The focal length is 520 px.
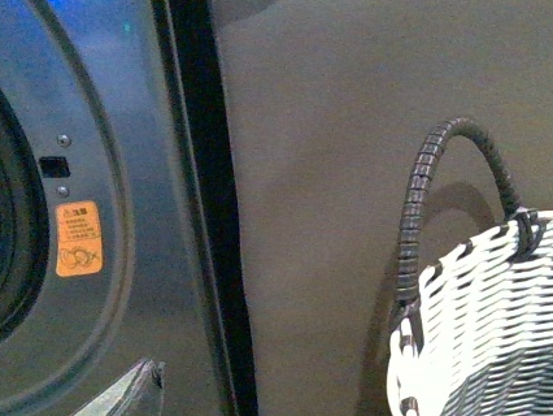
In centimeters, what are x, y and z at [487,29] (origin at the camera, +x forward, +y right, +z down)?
(28.6, 11.8, -9.9)

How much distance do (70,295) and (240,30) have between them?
0.713ft

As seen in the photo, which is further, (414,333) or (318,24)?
(318,24)

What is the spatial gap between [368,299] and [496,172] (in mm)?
139

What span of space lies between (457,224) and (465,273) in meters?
0.080

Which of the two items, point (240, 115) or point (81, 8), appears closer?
point (81, 8)

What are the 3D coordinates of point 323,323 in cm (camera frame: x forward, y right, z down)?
(38.7, 3.6, 8.8)

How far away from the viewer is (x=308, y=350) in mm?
402

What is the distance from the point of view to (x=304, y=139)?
0.328 m

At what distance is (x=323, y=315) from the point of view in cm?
38.4

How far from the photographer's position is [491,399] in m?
0.333

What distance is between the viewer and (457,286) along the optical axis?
0.256 meters

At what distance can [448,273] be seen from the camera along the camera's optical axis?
0.246 meters

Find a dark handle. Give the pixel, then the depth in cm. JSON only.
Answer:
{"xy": [419, 183], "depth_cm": 21.6}

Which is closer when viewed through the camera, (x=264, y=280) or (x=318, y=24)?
(x=318, y=24)

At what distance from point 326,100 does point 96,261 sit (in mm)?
188

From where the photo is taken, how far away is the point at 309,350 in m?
0.401

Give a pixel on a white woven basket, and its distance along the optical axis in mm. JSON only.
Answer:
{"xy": [551, 321], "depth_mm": 314}

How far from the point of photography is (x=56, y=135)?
322 mm
